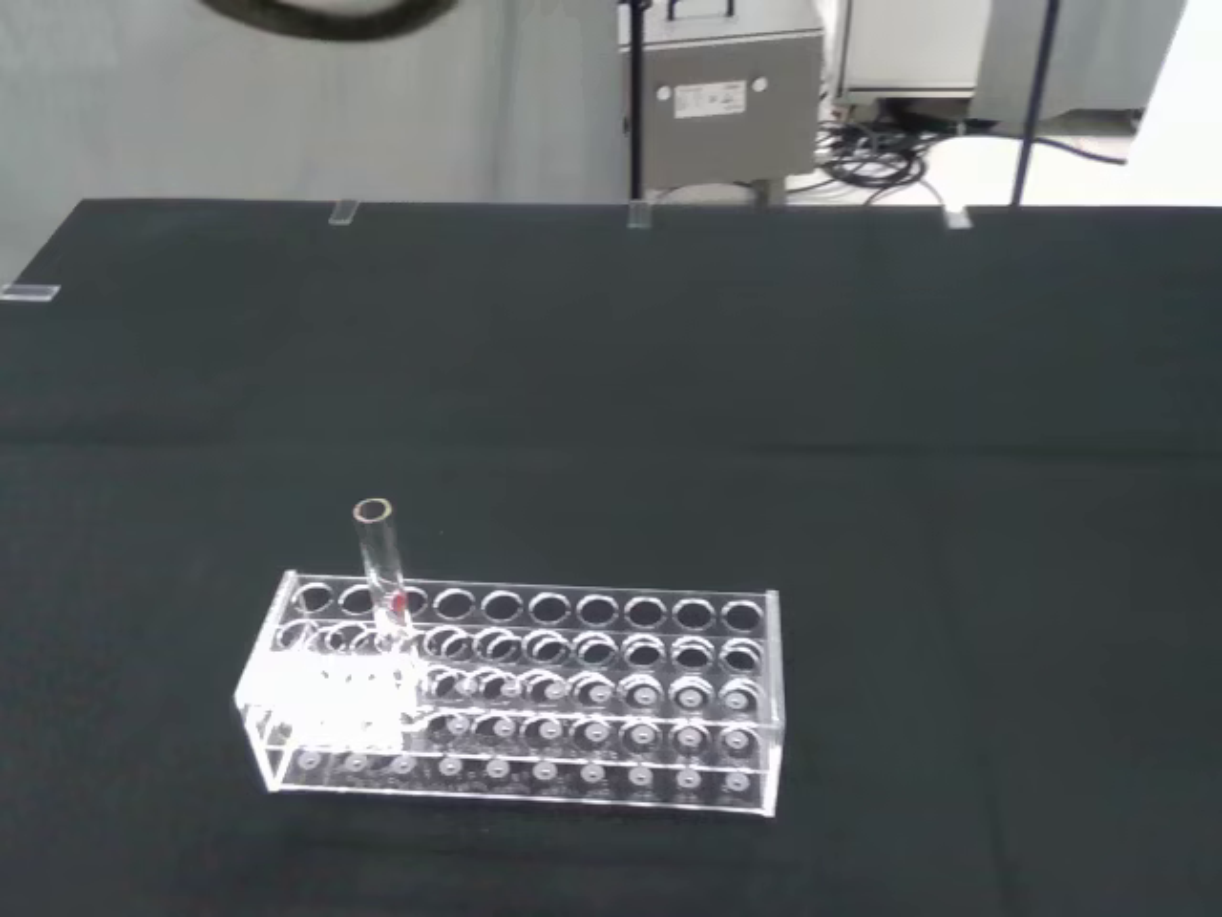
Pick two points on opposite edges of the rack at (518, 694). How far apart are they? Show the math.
True size ≈ 25.3 cm
Edges: (255, 642), (781, 671)
Size in the image = √((781 - 255)² + (671 - 642)²) = 527 px
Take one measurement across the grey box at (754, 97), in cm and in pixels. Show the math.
True size ≈ 33.7 cm
Edges: (646, 96), (818, 99)
Size in the image = √((818 - 646)² + (99 - 96)²) = 172 px
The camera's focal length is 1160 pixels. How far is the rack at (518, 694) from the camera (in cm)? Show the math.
Distance = focal length · true size / size in the image = 1160 · 25.3 / 527 = 55.7 cm
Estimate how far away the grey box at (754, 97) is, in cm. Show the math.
Distance = focal length · true size / size in the image = 1160 · 33.7 / 172 = 227.3 cm
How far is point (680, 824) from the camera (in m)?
0.567
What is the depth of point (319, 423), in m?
0.805
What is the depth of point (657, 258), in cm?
96.5
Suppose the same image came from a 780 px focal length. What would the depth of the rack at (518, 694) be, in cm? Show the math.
Distance = focal length · true size / size in the image = 780 · 25.3 / 527 = 37.4 cm
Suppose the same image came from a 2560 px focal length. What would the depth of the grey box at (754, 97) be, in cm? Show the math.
Distance = focal length · true size / size in the image = 2560 · 33.7 / 172 = 501.6 cm
